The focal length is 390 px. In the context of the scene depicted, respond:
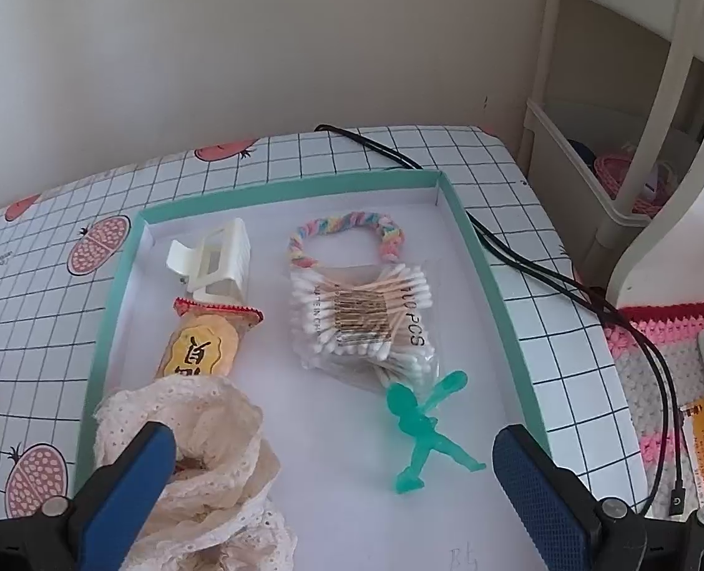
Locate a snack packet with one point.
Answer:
(200, 351)

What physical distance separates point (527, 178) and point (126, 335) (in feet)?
1.496

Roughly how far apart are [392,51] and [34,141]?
45.0 cm

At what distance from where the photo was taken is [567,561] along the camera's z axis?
5.7 centimetres

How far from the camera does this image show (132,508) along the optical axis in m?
0.068

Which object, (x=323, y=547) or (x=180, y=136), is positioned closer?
(x=323, y=547)

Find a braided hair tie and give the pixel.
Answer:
(348, 221)

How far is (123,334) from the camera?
204 millimetres

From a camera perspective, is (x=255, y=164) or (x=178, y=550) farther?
(x=255, y=164)

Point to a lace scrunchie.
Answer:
(200, 528)

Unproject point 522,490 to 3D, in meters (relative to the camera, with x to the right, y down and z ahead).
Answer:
(0.045, 0.052, 0.083)

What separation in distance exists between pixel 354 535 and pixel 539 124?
16.41 inches

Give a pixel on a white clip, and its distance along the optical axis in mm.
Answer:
(218, 260), 210 mm

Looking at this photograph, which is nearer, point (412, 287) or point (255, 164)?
point (412, 287)

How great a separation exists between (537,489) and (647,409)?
0.565 feet

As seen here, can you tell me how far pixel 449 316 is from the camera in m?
0.210

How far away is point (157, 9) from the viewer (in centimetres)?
27.6

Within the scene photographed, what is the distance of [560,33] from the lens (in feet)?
0.990

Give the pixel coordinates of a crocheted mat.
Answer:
(661, 322)

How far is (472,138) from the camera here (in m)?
0.333

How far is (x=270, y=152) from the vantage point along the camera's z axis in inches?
12.86

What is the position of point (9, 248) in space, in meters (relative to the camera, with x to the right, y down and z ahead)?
(-0.362, -0.048, 0.286)

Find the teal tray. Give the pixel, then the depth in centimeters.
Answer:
[287, 188], 25.6 centimeters
